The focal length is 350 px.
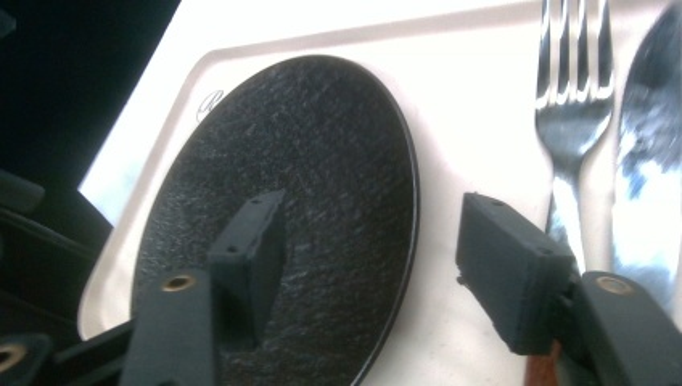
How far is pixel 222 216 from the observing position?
0.714 feet

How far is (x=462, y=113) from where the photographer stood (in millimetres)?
154

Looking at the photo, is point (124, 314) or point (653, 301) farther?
point (124, 314)

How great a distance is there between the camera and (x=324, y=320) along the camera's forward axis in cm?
15.2

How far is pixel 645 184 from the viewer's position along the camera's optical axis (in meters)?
0.108

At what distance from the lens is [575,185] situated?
12.0cm

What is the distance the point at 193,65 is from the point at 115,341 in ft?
1.030

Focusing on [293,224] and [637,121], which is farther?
[293,224]

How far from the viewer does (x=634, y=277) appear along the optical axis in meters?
0.102

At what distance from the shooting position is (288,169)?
200mm

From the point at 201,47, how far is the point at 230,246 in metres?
0.340

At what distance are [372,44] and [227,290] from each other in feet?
0.570

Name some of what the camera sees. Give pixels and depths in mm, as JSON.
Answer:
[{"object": "dark plate", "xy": [341, 192], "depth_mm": 171}, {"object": "fork", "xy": [573, 89], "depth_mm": 129}, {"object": "bare cream tray", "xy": [483, 121], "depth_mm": 147}]

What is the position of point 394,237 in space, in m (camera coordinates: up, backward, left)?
(-0.017, -0.138, -0.022)

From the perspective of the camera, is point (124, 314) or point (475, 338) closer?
point (475, 338)

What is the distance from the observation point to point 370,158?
16.0 centimetres

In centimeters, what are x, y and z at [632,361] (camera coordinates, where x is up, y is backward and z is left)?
(-2.4, -5.0, -4.2)

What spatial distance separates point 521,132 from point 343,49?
0.404 ft
